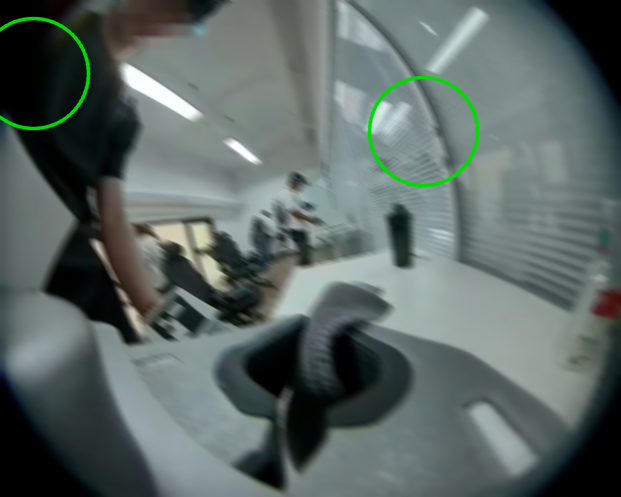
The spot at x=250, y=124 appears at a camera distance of 257 cm.
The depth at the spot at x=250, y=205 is 422 cm.
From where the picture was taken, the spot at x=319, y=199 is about 405 cm away.
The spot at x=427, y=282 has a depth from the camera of 34 cm.
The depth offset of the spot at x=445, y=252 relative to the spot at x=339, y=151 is -132 cm.
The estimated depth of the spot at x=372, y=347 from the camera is 6 cm.
